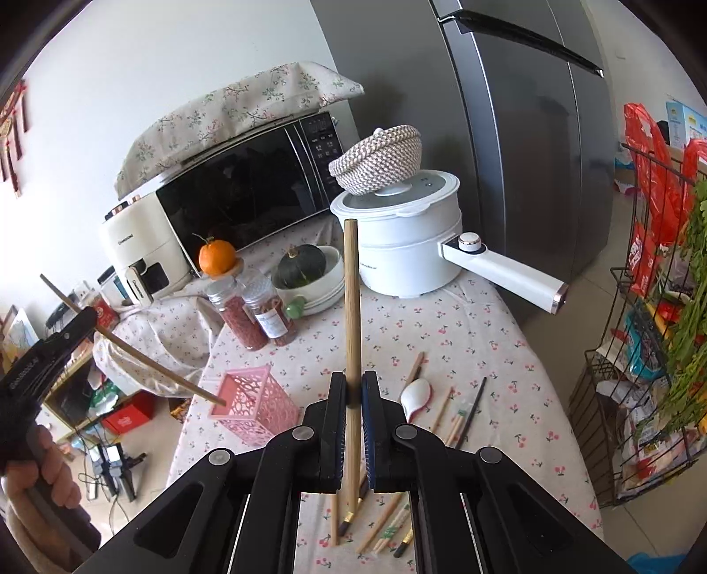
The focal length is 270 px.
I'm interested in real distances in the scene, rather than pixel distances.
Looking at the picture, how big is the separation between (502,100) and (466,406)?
0.506 metres

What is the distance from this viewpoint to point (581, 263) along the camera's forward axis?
72.1cm

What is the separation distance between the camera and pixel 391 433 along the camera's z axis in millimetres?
79

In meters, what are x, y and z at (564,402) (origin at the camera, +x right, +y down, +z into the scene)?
(0.507, 0.224, 0.488)

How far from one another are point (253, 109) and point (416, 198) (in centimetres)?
40.4

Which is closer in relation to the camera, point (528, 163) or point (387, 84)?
point (528, 163)

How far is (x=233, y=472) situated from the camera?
6.1 cm

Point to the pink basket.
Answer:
(252,404)

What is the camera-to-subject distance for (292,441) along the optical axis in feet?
0.245

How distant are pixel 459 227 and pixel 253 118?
18.67 inches

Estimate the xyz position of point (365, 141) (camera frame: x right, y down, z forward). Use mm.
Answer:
(15, -258, 359)

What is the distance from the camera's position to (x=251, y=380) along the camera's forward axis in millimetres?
333

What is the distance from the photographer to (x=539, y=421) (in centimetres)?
24.8

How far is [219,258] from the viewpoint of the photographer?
0.488 m

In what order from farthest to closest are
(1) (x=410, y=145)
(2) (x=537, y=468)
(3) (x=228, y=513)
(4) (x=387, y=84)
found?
(4) (x=387, y=84), (1) (x=410, y=145), (2) (x=537, y=468), (3) (x=228, y=513)

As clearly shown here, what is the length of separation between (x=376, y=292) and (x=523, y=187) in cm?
38.1

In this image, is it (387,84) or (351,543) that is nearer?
(351,543)

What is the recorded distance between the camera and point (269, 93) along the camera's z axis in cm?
42.3
